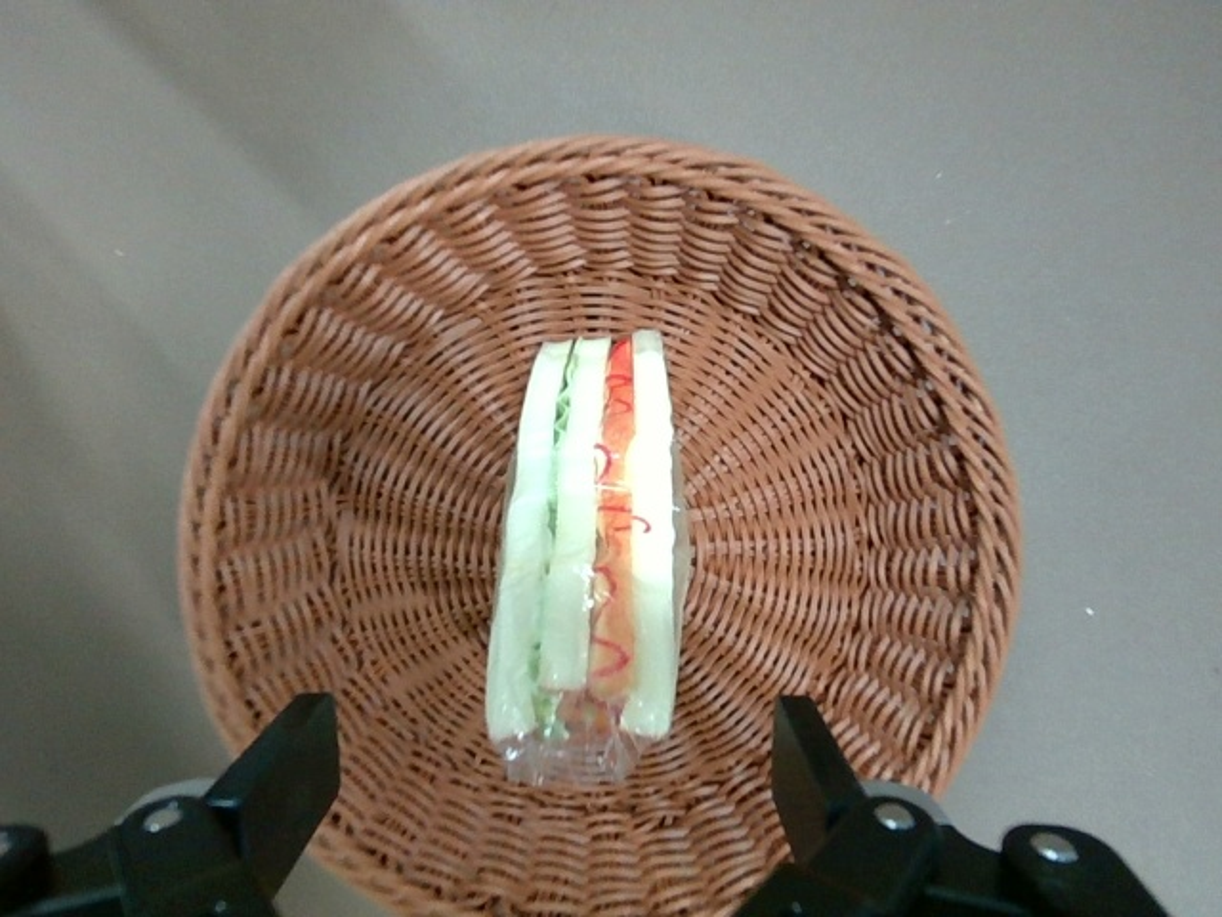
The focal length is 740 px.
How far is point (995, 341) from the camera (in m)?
0.306
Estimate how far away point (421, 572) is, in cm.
30.0
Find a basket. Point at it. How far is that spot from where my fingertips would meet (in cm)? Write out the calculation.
Where the fingertips would meet: at (561, 705), depth: about 16.3 cm
Basket: at (850, 488), depth: about 29.6 cm
Forward = object depth - fingertip depth = 29.6 - 16.3 = 13.3 cm
Right of the fingertips: about 10.6 cm
Down from the fingertips: about -4.4 cm
Total distance = sqrt(forward^2 + right^2 + down^2) = sqrt(13.3^2 + 10.6^2 + (-4.4)^2) = 17.6 cm
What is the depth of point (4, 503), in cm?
31.0
